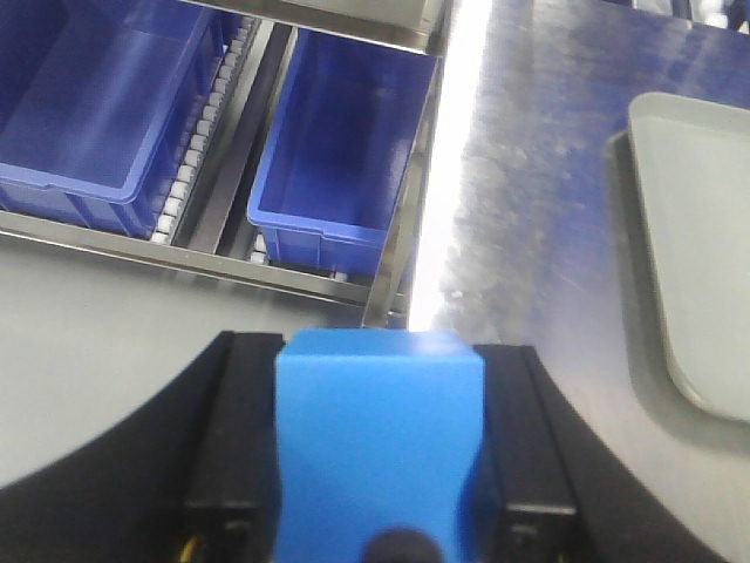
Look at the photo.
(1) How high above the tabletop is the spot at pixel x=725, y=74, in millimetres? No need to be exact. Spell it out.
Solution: Zero millimetres.
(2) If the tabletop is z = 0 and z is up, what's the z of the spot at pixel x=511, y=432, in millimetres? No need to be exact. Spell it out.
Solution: One hundred eighty-seven millimetres.
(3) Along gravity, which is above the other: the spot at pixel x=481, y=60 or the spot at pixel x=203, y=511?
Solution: The spot at pixel x=203, y=511.
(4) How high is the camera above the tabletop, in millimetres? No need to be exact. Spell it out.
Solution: Two hundred seventy-one millimetres.
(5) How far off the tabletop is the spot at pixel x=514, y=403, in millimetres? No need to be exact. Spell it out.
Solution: One hundred eighty-three millimetres.
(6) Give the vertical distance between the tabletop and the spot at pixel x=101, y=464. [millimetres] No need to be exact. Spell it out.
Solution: One hundred ninety-three millimetres.
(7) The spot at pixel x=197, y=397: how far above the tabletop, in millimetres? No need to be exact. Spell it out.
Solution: One hundred eighty-one millimetres.
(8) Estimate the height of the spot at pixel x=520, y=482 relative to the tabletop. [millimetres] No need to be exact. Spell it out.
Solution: One hundred ninety-three millimetres.
